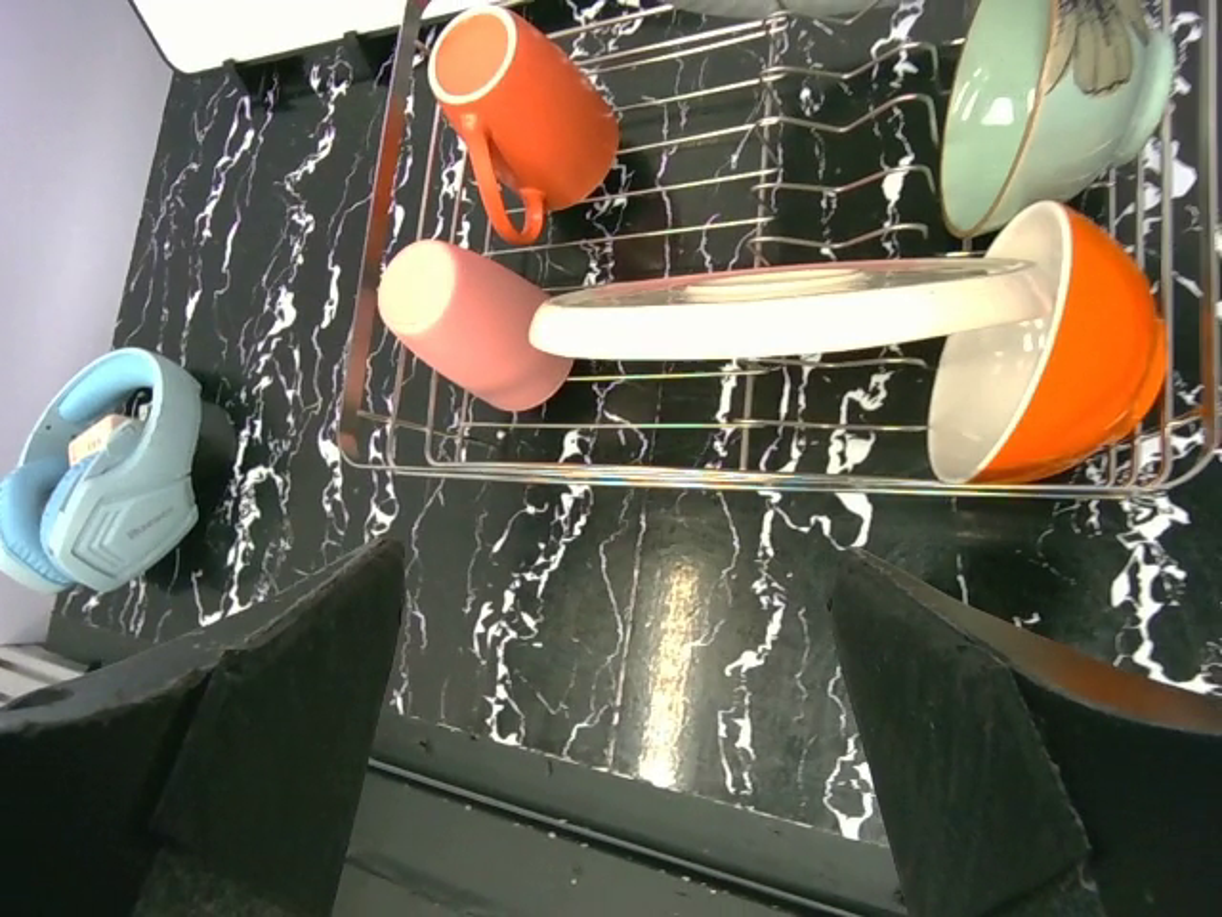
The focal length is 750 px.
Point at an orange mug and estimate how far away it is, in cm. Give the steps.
Position in the image: (537, 128)
Opposite edges: (468, 150), (574, 65)
Size in pixels = sqrt((574 - 468)**2 + (150 - 65)**2) = 136 px
Real size ~ 7.9 cm
Distance = focal length * real size / size in pixels = 750 * 7.9 / 136 = 43.6 cm
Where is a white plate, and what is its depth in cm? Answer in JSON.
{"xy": [846, 304], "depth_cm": 21.7}
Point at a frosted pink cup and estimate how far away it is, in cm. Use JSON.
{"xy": [461, 310], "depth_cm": 38.0}
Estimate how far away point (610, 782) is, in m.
0.438
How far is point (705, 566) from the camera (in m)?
0.433
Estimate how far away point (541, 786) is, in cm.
45.7
